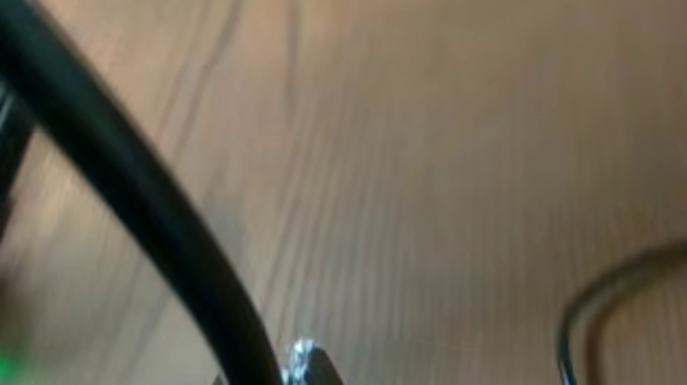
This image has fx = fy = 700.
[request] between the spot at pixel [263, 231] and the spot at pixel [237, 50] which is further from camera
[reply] spot at pixel [237, 50]
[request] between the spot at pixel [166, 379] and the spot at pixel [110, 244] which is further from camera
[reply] spot at pixel [110, 244]
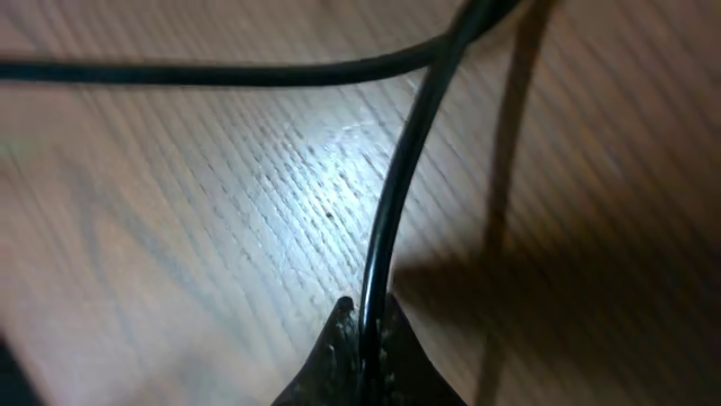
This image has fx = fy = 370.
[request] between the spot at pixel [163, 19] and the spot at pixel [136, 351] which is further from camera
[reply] spot at pixel [136, 351]
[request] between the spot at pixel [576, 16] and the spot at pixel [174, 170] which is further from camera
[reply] spot at pixel [174, 170]
